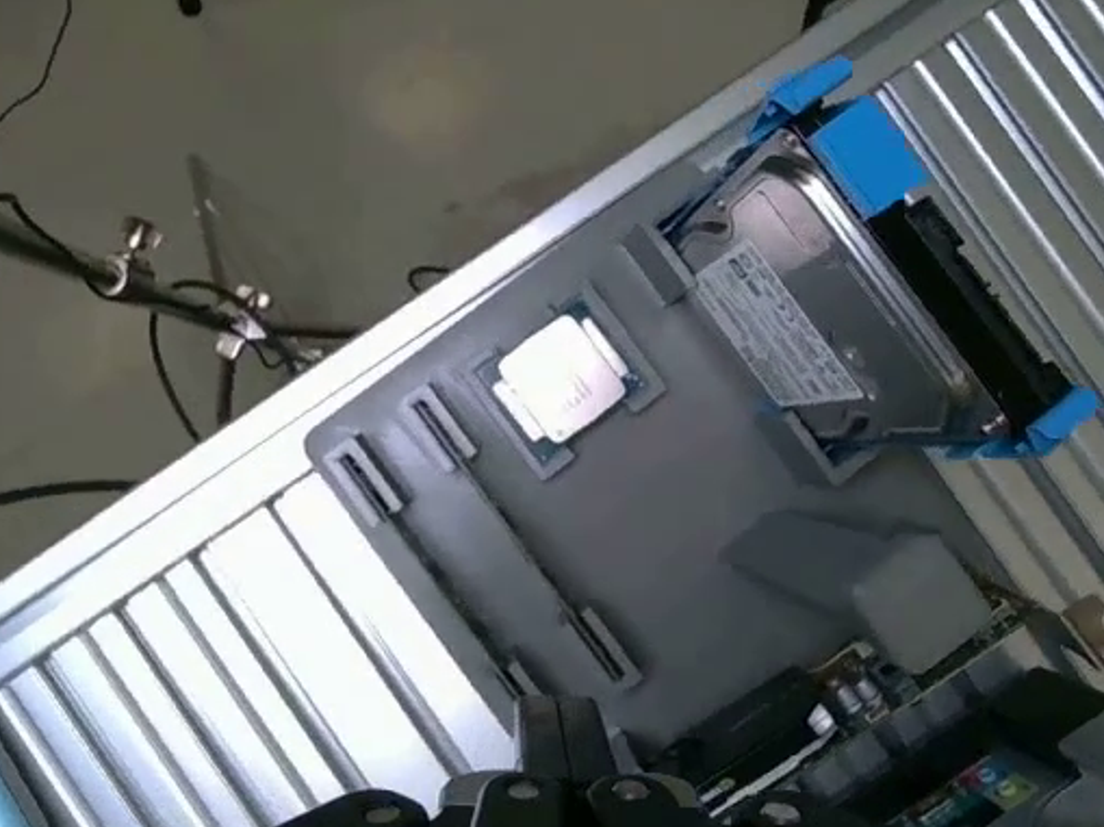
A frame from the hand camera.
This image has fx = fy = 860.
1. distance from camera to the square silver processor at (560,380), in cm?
approximately 34.8 centimeters
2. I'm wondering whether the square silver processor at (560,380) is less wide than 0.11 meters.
yes
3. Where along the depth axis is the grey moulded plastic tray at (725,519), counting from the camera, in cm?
approximately 36.0 centimeters
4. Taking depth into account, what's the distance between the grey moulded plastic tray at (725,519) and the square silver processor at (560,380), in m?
approximately 0.092 meters
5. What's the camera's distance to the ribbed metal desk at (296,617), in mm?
approximately 365 millimeters
